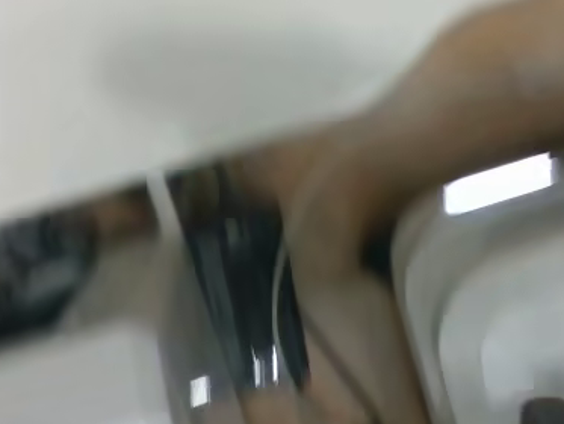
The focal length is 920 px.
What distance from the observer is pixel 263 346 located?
1.558 ft

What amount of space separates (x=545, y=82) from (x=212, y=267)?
7.35 inches

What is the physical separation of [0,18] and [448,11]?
0.175 m

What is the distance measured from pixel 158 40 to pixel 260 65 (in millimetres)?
41

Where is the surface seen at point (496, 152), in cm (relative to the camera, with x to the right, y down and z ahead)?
(10.7, -3.0, 45.6)

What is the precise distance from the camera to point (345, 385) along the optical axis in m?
0.484

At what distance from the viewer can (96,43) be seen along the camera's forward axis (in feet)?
1.230

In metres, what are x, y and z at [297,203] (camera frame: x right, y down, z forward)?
(0.007, -0.004, 0.458)

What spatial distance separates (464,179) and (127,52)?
17.7cm

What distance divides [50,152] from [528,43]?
225mm

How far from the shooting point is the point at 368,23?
377 mm

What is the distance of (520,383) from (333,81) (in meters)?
0.161

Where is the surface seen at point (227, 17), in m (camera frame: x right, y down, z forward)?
(-0.021, -0.077, 0.375)

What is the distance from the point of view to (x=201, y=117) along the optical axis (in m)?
0.382

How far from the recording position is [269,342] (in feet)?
1.557

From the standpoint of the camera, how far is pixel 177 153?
38.4 centimetres

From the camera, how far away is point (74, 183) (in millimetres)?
385

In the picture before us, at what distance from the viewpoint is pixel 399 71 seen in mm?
383
